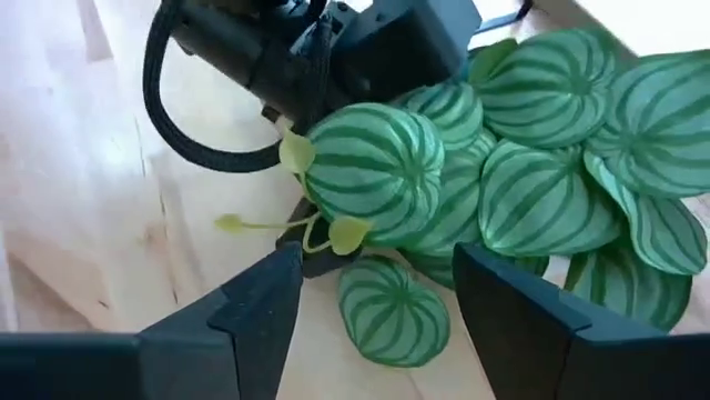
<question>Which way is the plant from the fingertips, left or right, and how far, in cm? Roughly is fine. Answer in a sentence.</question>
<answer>To line the gripper up with the plant, it needs to move 7 cm right.</answer>
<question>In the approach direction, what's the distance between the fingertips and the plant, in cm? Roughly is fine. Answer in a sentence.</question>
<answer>The forward offset of the plant from the gripper's fingertips along the gripper's axis is 6 cm.</answer>
